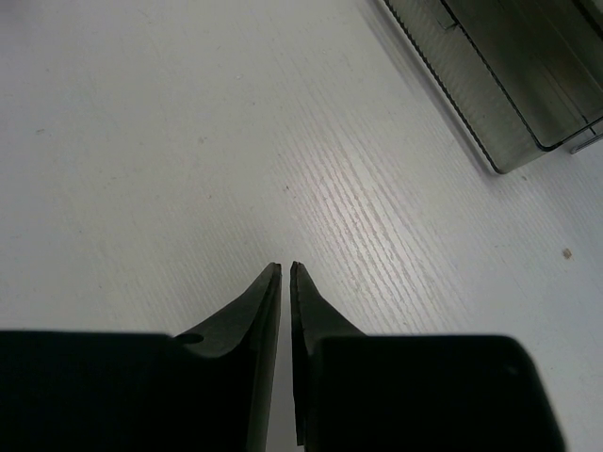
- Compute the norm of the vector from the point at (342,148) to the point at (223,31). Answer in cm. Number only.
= 12.6
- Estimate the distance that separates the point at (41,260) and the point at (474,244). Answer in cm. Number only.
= 29.6
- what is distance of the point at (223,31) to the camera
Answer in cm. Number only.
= 27.1
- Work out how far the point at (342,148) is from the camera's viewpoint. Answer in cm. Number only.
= 25.4
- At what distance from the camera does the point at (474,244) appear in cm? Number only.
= 24.1
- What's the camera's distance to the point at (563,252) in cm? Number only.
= 23.7
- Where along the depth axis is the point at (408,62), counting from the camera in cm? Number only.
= 26.0
